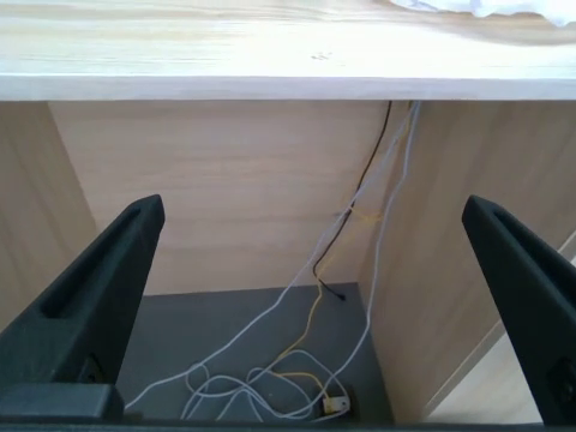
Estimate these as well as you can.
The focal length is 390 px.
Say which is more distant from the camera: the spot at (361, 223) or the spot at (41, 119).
The spot at (361, 223) is deeper.

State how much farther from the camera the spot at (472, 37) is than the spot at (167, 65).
Close to 5.2 centimetres.

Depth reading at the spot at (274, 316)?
Depth: 118.0 centimetres.

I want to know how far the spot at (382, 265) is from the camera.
105.0 centimetres.

